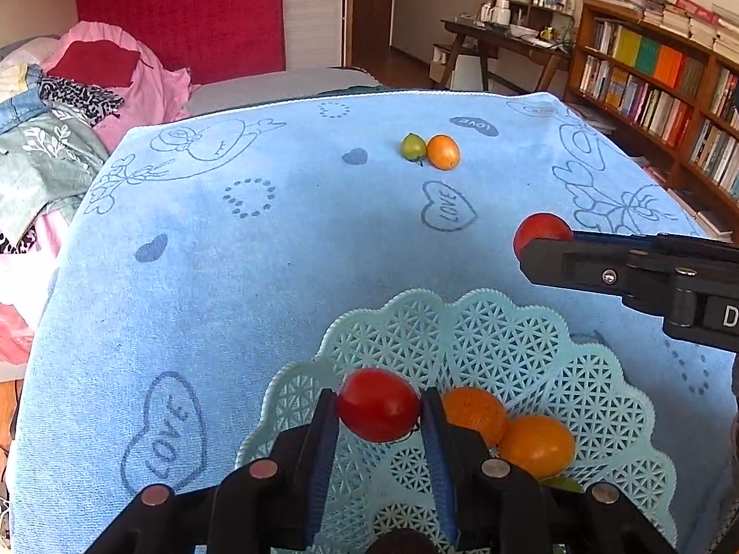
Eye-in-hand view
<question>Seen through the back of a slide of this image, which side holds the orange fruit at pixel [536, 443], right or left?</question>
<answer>Left.</answer>
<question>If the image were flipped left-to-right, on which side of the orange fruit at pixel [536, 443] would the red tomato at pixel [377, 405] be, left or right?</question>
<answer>Right.</answer>
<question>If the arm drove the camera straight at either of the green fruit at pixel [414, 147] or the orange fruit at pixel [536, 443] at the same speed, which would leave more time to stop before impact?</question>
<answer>The green fruit.</answer>
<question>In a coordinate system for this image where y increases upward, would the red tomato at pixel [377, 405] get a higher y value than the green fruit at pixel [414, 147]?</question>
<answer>No.</answer>
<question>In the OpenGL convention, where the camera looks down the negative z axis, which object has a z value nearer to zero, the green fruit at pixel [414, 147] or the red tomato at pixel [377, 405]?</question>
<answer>The red tomato.</answer>
